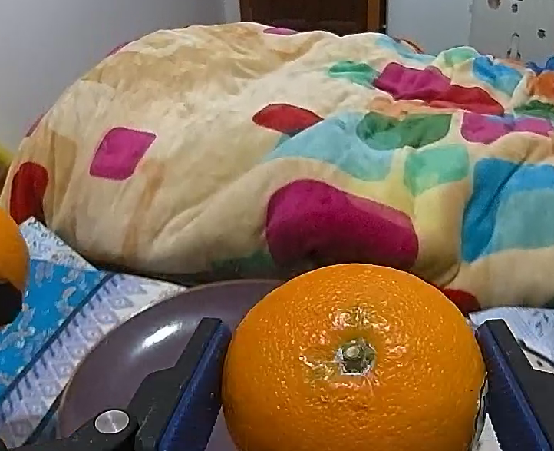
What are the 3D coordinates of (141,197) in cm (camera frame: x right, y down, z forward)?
(-16.6, -3.3, 56.5)

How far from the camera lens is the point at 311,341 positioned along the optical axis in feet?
0.31

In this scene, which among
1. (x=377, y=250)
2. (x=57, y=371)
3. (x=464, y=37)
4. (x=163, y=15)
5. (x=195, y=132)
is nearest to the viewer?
(x=57, y=371)

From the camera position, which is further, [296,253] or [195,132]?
[195,132]

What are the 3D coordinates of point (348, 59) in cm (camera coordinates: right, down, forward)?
(13.2, -31.9, 86.9)

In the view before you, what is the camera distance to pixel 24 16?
1.34 meters

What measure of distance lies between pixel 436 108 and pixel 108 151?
49.5cm

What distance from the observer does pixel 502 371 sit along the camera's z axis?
85 millimetres

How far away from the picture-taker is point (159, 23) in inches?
83.19

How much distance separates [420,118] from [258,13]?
2.29 meters

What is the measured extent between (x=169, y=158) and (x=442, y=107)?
45.6 centimetres

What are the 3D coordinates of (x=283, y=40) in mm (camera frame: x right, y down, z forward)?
(6, -381, 933)

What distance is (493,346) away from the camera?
9.4 cm

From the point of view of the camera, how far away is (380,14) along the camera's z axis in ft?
6.03

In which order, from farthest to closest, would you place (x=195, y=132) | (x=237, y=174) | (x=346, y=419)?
(x=195, y=132) → (x=237, y=174) → (x=346, y=419)

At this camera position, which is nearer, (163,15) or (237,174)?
(237,174)

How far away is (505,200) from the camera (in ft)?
1.55

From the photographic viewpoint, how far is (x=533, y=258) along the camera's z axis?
0.42m

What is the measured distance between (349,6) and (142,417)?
265.4 cm

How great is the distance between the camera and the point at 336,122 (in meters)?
0.57

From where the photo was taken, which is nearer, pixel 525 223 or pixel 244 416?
pixel 244 416

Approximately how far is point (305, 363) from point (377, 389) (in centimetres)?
1.5

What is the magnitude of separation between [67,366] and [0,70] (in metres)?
1.40
